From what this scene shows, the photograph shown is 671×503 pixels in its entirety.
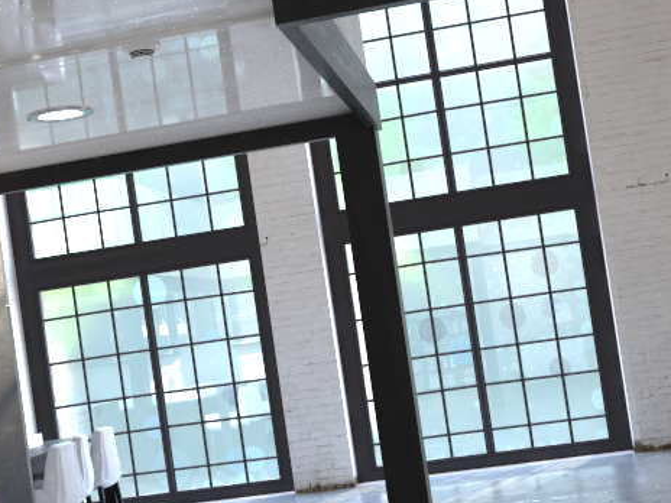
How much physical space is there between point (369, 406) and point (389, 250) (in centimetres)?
695

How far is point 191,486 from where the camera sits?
12.0 meters

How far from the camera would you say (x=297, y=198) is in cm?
1167

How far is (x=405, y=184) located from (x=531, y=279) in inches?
56.7

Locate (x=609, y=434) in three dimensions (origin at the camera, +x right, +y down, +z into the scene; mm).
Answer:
(2436, 1631, 11459)

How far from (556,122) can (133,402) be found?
4.73 metres

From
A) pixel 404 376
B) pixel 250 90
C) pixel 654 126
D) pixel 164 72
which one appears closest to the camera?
pixel 164 72

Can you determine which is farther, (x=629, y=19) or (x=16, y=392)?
(x=629, y=19)

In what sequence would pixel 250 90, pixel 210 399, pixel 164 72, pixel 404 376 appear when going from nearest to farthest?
pixel 164 72 < pixel 250 90 < pixel 404 376 < pixel 210 399

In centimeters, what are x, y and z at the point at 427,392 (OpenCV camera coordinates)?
(84, 129, 1174)

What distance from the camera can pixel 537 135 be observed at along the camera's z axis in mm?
11711

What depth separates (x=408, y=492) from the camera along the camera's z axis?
498 centimetres

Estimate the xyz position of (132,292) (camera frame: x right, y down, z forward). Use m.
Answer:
(-1.94, 0.40, 12.20)

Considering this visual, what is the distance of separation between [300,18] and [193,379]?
9.14 m

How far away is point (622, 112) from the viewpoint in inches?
445

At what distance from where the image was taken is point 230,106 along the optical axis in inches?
184

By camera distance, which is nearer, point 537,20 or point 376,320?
point 376,320

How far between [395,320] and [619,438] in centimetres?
696

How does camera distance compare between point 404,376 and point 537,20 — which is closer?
point 404,376

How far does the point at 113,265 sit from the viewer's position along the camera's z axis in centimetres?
1217

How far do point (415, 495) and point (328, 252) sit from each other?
6.97 meters

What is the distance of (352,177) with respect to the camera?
5.06m

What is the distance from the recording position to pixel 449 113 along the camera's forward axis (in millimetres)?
11833
